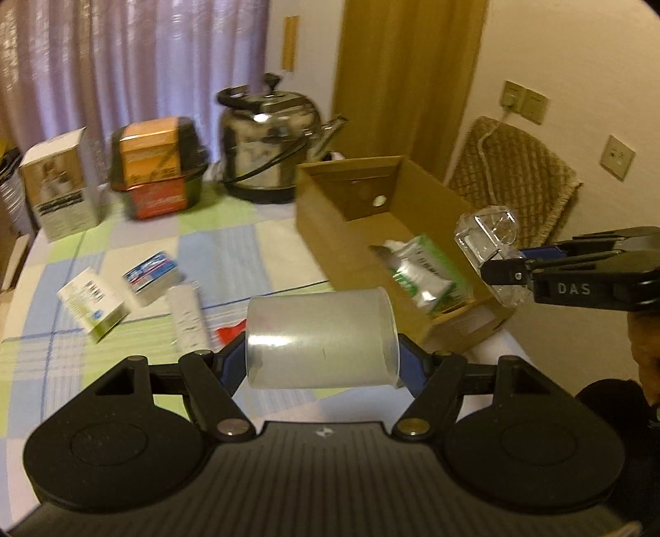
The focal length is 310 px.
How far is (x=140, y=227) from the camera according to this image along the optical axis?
1.688ft

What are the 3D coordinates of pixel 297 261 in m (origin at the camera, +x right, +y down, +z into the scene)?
(-0.043, -0.003, 0.494)

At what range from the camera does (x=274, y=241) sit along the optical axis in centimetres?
52.3

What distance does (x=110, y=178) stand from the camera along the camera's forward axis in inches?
17.87

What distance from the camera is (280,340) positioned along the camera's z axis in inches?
5.12

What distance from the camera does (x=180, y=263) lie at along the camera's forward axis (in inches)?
18.18

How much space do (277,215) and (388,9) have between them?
2.050ft

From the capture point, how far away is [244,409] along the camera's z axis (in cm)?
30.5

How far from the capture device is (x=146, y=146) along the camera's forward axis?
1.429 feet

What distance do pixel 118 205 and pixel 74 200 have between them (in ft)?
0.414

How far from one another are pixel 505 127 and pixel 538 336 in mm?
659

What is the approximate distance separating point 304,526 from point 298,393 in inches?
12.34

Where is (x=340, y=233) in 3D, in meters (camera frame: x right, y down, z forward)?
(0.019, -0.038, 0.383)

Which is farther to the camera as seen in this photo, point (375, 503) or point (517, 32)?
point (517, 32)

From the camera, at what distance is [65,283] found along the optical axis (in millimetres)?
387

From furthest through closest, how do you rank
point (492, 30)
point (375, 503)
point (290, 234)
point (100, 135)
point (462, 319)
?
point (100, 135)
point (492, 30)
point (290, 234)
point (462, 319)
point (375, 503)

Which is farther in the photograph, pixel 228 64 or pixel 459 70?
pixel 228 64

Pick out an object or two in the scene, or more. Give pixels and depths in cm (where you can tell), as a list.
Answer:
- pale curtain (136,62): 100.0 cm
- tall white carton (62,186)
- open brown cardboard box (330,231): 40.9 cm
- frosted translucent plastic cup (322,339): 13.0 cm
- pastel checked tablecloth (231,240): 51.6 cm
- black handle (280,157): 54.0 cm
